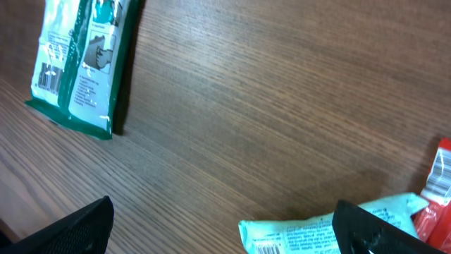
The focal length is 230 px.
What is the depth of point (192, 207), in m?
0.22
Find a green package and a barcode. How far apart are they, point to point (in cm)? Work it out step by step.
Green package: pixel (88, 25), depth ~ 25.0 cm
Barcode: pixel (51, 73), depth ~ 26.9 cm
Gap in the image plane ~ 7.4 cm
Depth gap = 26.9 - 25.0 = 1.9 cm
Distance = sqrt(gap in the image plane**2 + depth gap**2) = sqrt(7.4**2 + 1.9**2) = 7.6 cm
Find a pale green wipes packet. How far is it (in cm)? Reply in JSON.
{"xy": [290, 236], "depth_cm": 16.2}
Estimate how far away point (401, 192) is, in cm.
15.9
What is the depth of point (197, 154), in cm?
21.9
